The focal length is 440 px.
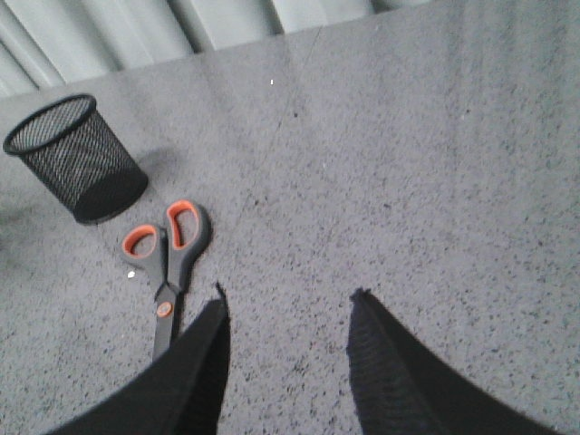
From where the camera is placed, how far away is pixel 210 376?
0.089 m

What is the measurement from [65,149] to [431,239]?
0.322 m

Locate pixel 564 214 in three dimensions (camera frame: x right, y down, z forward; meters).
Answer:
(0.164, 0.004, 0.272)

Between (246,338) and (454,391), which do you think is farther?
(246,338)

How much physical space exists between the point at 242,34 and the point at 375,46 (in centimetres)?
24.9

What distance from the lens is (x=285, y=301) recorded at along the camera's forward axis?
0.966 ft

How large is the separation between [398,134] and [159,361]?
0.334m

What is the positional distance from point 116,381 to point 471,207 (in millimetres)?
262

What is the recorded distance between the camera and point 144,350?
0.305 meters

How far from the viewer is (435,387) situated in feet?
0.237

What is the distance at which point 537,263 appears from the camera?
0.834 ft

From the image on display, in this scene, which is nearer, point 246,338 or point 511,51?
point 246,338

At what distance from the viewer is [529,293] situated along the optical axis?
24.3 cm

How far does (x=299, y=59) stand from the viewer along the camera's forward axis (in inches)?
22.06

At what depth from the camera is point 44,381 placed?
12.33 inches

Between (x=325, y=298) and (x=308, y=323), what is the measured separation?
0.020 m

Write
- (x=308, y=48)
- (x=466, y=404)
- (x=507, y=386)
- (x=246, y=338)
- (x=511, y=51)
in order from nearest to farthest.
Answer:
1. (x=466, y=404)
2. (x=507, y=386)
3. (x=246, y=338)
4. (x=511, y=51)
5. (x=308, y=48)

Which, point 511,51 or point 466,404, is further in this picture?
point 511,51

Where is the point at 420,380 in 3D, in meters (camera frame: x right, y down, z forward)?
(0.021, 0.029, 0.075)

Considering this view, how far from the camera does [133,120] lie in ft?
1.967

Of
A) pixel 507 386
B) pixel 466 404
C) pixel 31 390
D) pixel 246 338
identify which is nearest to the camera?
pixel 466 404

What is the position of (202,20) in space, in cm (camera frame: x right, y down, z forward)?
(-13.5, -27.8, 66.1)

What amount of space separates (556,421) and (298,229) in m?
0.198
